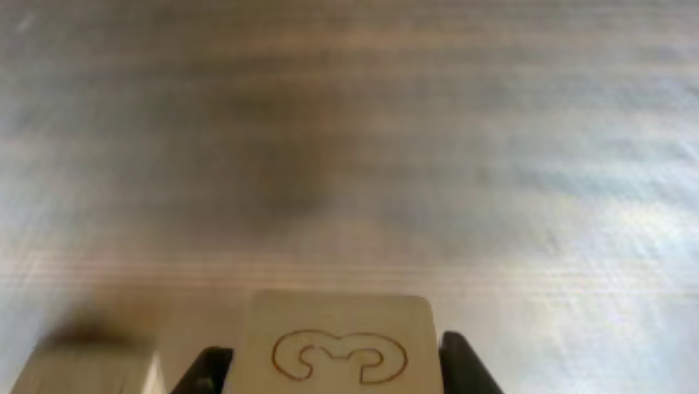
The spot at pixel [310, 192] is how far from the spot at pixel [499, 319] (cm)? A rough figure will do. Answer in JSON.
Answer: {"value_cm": 6}
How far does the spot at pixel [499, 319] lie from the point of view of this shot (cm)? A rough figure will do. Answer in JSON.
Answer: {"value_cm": 14}
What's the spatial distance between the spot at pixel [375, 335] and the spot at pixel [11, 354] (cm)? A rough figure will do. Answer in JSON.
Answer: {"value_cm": 11}
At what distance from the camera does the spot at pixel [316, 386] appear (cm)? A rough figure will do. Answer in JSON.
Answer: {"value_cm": 7}
